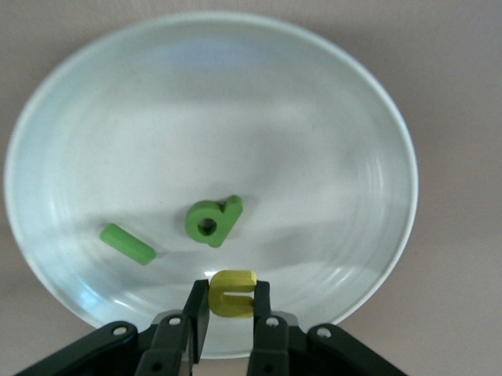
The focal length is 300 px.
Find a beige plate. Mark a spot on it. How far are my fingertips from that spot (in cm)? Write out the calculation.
Where the fingertips would meet: pixel (232, 299), depth ≈ 16.4 cm
Beige plate: pixel (329, 118), depth ≈ 14.9 cm
Forward = object depth - fingertip depth = 14.9 - 16.4 = -1.5 cm
Right of the fingertips ≈ 4.9 cm
Down from the fingertips ≈ -9.5 cm
Total distance = √(forward² + right² + down²) = √((-1.5)² + 4.9² + (-9.5)²) = 10.8 cm
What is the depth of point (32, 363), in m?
0.23
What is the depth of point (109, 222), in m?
0.17
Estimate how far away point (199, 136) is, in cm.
15.1
